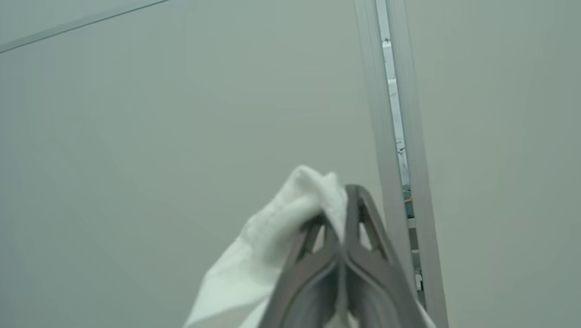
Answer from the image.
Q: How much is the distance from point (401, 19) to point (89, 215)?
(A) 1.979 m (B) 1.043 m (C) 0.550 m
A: C
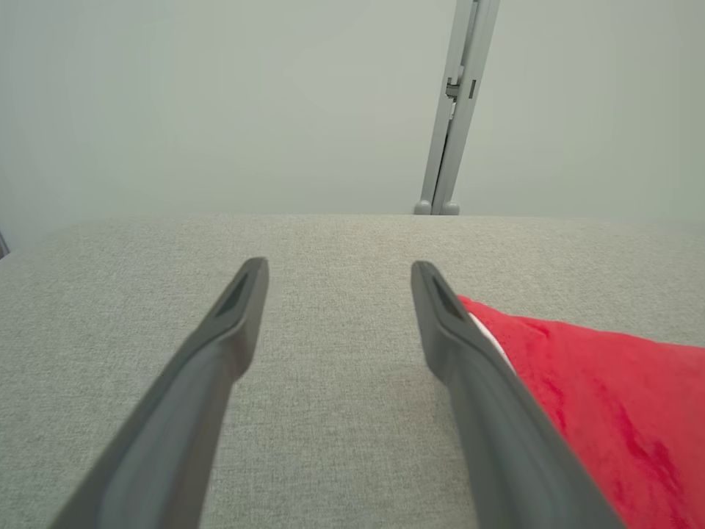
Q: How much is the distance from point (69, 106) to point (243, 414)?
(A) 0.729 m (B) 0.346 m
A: A
